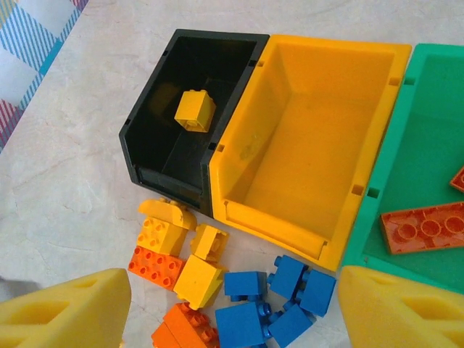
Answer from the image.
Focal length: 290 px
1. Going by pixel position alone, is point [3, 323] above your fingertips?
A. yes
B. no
B
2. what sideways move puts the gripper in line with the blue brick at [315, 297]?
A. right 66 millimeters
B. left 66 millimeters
A
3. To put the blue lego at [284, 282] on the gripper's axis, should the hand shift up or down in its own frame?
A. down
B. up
A
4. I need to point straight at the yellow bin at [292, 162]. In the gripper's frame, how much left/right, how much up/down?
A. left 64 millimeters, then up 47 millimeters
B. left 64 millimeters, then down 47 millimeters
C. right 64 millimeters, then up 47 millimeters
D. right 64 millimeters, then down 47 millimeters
D
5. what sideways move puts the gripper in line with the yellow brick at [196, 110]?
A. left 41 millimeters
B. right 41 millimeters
A
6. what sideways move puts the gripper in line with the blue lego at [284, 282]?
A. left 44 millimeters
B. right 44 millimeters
B
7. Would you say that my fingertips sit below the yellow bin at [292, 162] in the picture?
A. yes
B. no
A
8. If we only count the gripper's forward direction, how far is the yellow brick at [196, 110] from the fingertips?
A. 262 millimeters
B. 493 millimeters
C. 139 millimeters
A
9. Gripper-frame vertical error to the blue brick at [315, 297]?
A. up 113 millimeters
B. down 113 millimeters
B
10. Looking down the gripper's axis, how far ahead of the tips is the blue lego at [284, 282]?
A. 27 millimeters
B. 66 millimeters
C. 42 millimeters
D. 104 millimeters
D
